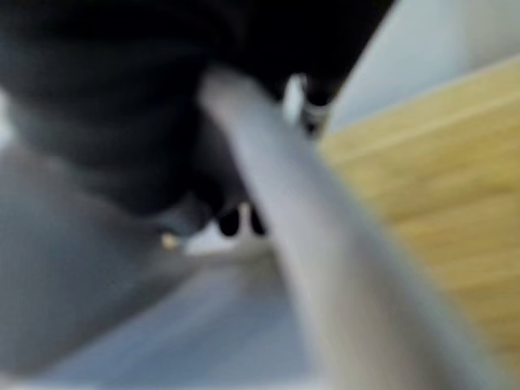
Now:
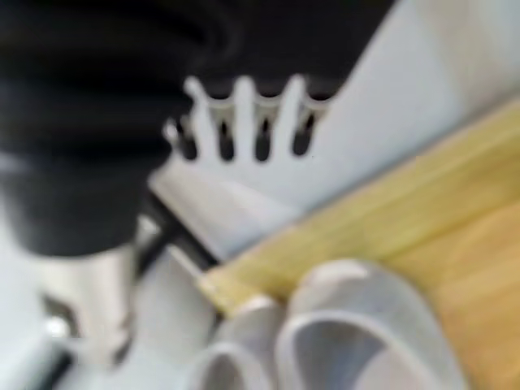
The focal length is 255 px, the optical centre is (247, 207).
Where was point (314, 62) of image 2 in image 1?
on the gripper
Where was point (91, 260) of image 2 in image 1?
moved
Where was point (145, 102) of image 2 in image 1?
on the gripper
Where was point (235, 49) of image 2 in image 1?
on the gripper
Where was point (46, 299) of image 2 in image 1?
moved
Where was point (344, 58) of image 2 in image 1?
on the gripper
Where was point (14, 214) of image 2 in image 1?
moved
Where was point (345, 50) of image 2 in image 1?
on the gripper
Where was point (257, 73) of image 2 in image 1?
on the gripper
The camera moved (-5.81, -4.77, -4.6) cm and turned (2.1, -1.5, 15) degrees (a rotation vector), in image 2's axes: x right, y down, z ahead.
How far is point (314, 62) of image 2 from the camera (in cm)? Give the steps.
In image 1: it moves with the camera, so can't triangulate
Depth ≈ 6.8 cm
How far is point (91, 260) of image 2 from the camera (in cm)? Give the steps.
In image 1: it moved, so can't triangulate
Depth ≈ 7.3 cm
